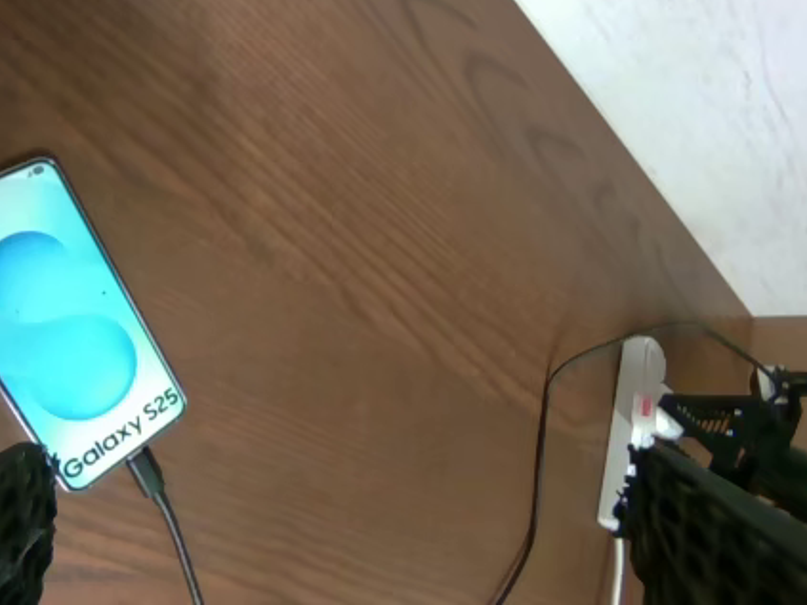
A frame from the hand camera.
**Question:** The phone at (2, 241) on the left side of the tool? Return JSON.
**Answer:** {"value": true}

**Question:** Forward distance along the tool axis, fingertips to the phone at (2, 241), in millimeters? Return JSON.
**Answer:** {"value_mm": 174}

